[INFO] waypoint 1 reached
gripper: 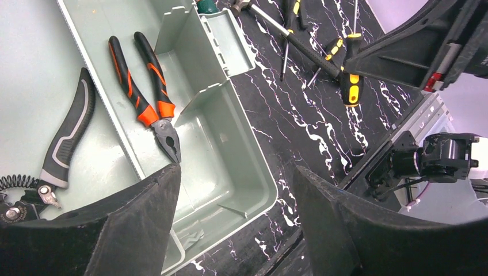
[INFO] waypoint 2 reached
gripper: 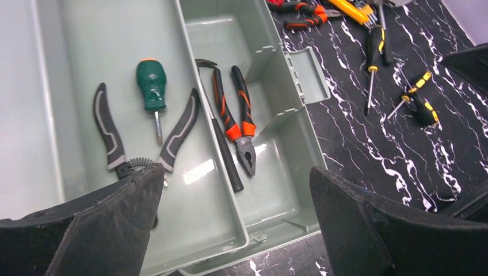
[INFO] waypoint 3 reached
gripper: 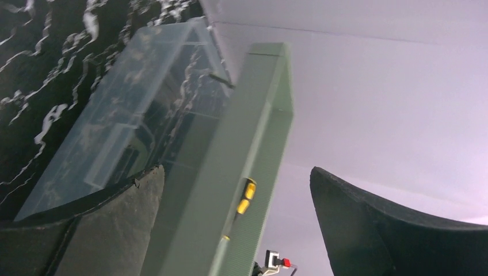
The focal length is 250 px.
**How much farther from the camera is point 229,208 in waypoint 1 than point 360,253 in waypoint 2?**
244 millimeters

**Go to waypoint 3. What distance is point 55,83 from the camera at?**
275 millimeters

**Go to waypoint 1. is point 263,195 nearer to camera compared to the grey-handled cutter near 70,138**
no

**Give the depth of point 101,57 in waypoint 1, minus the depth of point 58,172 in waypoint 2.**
178 millimeters

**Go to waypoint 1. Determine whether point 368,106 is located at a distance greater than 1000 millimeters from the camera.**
no

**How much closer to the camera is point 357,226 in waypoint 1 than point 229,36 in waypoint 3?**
511 millimeters

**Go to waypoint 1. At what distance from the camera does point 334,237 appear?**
87 millimeters

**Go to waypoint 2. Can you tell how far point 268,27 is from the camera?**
389 millimeters

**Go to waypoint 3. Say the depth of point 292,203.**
1113 millimeters

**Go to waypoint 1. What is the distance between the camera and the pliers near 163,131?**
349 millimeters

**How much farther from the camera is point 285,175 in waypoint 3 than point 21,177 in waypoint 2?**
978 millimeters

